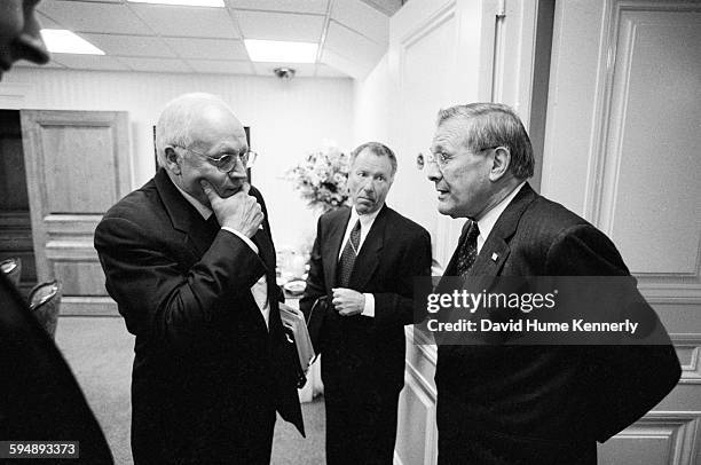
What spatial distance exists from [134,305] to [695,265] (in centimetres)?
165

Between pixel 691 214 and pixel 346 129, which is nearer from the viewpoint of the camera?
pixel 691 214

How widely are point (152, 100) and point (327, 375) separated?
4.21m

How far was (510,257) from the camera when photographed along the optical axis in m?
1.00

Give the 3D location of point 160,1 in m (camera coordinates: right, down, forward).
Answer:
(-1.22, -1.49, 2.67)

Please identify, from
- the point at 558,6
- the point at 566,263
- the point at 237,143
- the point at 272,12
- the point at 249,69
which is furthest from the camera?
the point at 249,69

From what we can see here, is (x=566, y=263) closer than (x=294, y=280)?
Yes

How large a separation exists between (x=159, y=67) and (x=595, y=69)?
14.3 ft

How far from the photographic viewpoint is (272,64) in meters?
4.25

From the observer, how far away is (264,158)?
4902 millimetres

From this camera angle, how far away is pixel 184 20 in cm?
297

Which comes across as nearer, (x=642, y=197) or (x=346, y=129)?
(x=642, y=197)

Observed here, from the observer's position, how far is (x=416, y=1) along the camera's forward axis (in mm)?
1710

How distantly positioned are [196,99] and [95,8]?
8.13 ft

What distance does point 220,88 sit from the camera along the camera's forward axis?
4.76 m

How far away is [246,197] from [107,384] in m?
2.73

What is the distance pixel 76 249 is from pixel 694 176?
5.09 metres

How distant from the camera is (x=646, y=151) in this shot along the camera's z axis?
4.18 feet

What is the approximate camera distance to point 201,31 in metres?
3.22

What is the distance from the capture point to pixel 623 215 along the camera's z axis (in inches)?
51.4

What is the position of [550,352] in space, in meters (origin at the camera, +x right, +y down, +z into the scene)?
(0.48, 0.29, 0.99)

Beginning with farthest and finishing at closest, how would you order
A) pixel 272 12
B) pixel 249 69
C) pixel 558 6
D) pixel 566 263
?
pixel 249 69
pixel 272 12
pixel 558 6
pixel 566 263

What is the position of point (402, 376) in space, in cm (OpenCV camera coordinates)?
(21, 58, 168)
